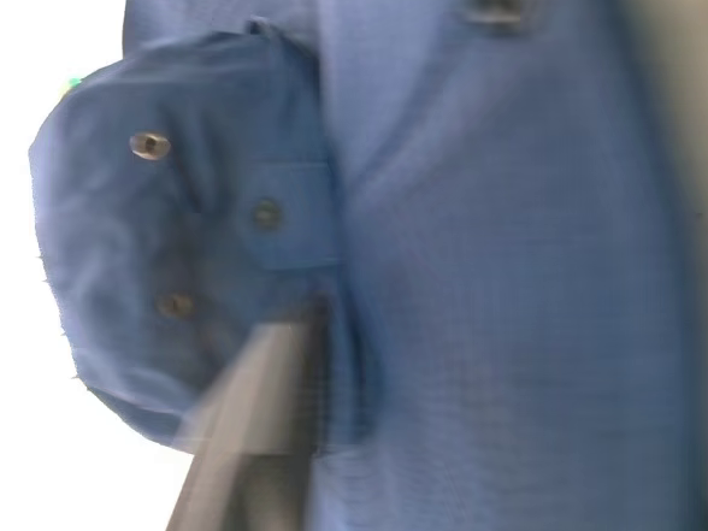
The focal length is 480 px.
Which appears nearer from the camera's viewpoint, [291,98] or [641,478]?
[641,478]

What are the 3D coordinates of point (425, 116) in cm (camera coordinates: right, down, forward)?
(1.4, -3.0, 9.6)

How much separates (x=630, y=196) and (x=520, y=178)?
0.019 metres

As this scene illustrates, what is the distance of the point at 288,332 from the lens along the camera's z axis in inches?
3.49

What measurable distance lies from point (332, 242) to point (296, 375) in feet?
0.145

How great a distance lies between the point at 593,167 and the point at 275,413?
0.220ft

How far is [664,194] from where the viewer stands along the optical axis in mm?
79

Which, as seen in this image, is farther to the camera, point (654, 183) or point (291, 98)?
point (291, 98)

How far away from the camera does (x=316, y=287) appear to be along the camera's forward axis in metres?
0.114

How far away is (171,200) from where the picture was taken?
11.0 centimetres

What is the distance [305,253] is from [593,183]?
63 millimetres

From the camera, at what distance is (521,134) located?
85 millimetres

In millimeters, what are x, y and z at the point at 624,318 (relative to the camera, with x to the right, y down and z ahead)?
(49, 10, 84)

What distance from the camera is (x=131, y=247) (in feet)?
0.356

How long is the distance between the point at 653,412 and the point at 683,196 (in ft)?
0.131

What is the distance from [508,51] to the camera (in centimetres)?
8.3

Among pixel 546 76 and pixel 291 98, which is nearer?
pixel 546 76

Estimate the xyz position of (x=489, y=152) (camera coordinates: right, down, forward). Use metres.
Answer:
(0.025, -0.021, 0.089)

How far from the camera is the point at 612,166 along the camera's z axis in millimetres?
81

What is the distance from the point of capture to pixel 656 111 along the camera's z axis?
0.244ft
